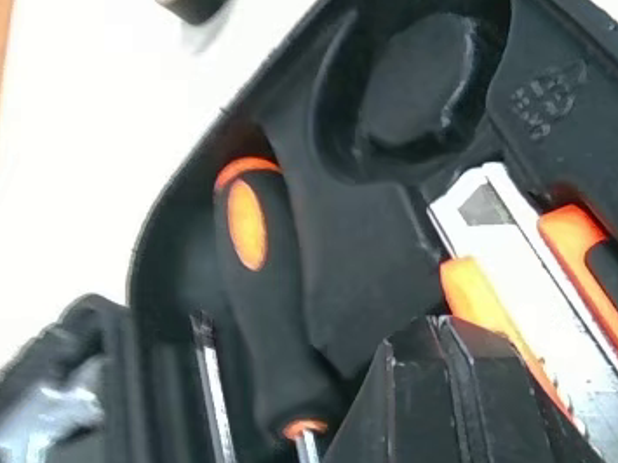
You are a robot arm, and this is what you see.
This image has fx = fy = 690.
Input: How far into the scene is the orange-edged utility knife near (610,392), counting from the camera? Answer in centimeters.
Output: 10.0 cm
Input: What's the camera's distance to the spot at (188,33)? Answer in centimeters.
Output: 30.1 cm
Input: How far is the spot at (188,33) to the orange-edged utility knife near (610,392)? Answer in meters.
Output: 0.246 m
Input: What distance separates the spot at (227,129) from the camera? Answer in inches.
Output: 7.6 in
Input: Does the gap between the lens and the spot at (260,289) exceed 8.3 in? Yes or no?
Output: No
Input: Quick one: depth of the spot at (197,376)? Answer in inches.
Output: 6.9 in
